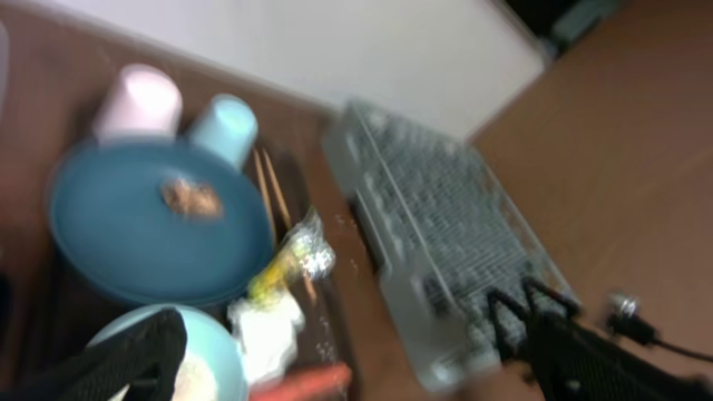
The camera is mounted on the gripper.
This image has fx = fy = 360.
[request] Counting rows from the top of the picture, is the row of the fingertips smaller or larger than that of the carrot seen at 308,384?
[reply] Smaller.
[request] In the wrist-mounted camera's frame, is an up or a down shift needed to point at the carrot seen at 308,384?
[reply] Down.
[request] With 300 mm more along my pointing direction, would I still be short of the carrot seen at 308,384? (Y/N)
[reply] N.
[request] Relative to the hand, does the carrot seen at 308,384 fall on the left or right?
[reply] Left.
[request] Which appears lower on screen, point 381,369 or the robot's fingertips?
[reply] Point 381,369.
